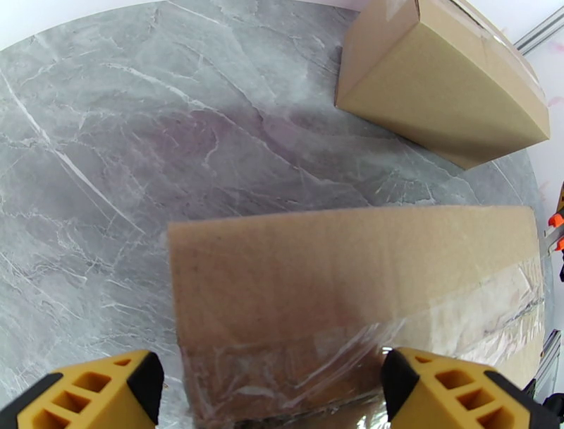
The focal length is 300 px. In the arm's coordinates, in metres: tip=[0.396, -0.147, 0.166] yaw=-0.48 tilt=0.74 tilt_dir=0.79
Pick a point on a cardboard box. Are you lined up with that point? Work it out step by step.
Cardboard box: pixel (290, 301)
Going straight down, the gripper lands at: (283, 365)
Error right in the picture ≈ 0.002 m
Error up in the picture ≈ 0.022 m
Picture right, in the arm's axes = (cos(yaw), sin(yaw)) = (cos(-0.48), sin(-0.48)) = (0.887, -0.462)
Picture up, in the arm's axes = (-sin(yaw), cos(yaw)) = (0.462, 0.887)
Move = error right · picture right + error up · picture up = 0.002 · (0.887, -0.462) + 0.022 · (0.462, 0.887) = (0.012, 0.019) m
Target = tip + move = (0.396, -0.147) + (0.012, 0.019) = (0.408, -0.128) m
Length of the move = √(0.012² + 0.019²) = 0.022 m
Lined up (within 0.02 m)? 0.022 ≥ 0.02, so no
